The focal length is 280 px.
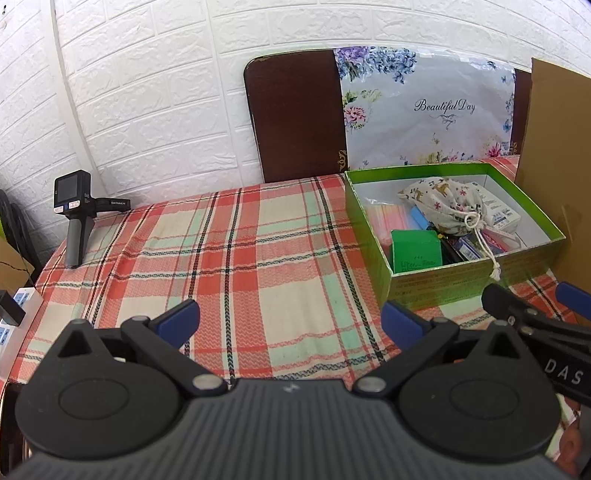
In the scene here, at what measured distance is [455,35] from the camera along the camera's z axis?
400mm

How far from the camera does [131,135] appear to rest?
1.522 feet

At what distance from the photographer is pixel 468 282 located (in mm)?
257

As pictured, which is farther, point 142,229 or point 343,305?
point 142,229

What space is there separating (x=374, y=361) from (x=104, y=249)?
18.78 inches

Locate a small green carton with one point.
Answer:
(415, 252)

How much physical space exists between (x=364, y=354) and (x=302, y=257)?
158mm

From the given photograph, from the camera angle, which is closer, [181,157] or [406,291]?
[406,291]

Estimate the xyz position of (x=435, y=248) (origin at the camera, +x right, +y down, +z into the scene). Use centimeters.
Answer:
(15.7, 0.9, 28.3)

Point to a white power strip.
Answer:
(23, 327)

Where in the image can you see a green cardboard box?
[464,284]

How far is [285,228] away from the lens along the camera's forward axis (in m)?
0.420

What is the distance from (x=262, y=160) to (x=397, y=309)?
1.514ft

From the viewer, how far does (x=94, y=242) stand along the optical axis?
0.446 meters

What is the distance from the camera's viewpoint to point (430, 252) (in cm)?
28.3

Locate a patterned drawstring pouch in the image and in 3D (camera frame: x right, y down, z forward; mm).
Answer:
(442, 206), at (174, -39, 296)

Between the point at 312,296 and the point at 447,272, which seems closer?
the point at 447,272

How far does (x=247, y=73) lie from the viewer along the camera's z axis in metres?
0.424

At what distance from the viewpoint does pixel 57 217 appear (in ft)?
1.735

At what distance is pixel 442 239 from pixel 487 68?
1.566 feet

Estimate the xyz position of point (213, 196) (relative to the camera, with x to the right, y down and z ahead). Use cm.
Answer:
(-16.2, -8.5, 52.9)
